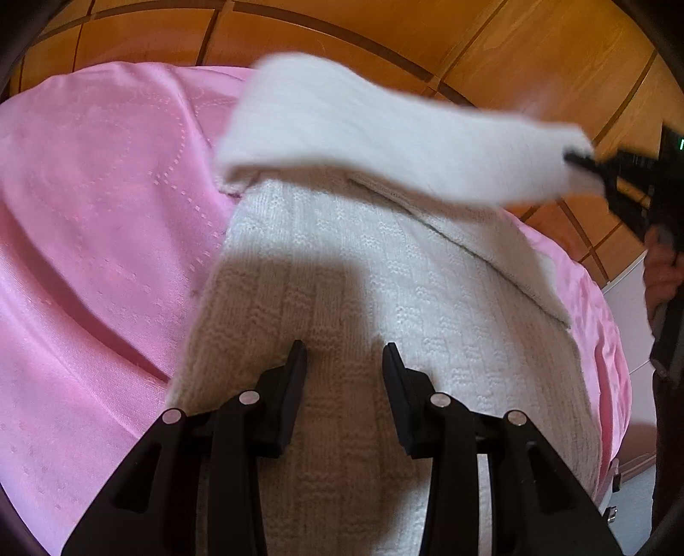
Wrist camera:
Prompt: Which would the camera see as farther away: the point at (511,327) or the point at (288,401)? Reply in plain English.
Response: Of the two, the point at (511,327) and the point at (288,401), the farther is the point at (511,327).

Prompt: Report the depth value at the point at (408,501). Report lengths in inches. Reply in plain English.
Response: Looking through the camera, the point at (408,501) is about 3.4 in away.

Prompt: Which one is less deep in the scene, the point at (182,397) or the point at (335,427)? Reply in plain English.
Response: Between the point at (182,397) and the point at (335,427), the one that comes first in depth is the point at (182,397).

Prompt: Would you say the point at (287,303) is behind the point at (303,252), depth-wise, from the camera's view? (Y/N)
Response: N

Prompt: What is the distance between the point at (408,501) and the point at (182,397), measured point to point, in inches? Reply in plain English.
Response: The point at (408,501) and the point at (182,397) sit about 4.1 in from each other.

